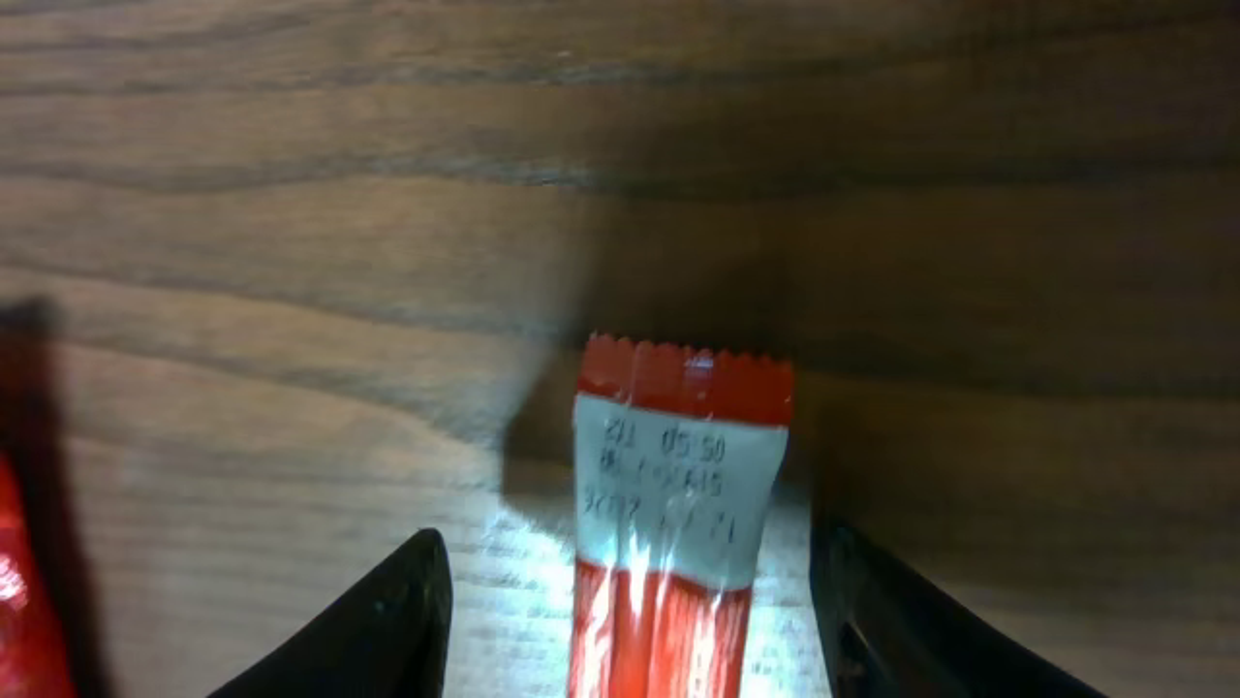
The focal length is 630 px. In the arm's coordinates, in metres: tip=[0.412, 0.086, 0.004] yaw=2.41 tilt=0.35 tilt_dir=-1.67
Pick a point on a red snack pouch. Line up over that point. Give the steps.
Red snack pouch: at (682, 415)
Going straight down, the gripper lands at: (613, 577)
Offset right in the picture ≈ 0.010 m
Offset up in the picture ≈ 0.026 m
Picture right, in the arm's axes = (cos(yaw), sin(yaw)) = (cos(2.41), sin(2.41)) = (-0.744, 0.668)
Picture up, in the arm's axes = (-sin(yaw), cos(yaw)) = (-0.668, -0.744)
Move = offset right × picture right + offset up × picture up = 0.010 × (-0.744, 0.668) + 0.026 × (-0.668, -0.744) = (-0.025, -0.013) m
Target = tip + move = (0.412, 0.086) + (-0.025, -0.013) = (0.387, 0.073) m
Length of the move = √((-0.025)² + (-0.013)²) = 0.028 m
Lined up before moving (within 0.02 m)? 0.028 ≥ 0.02, so no
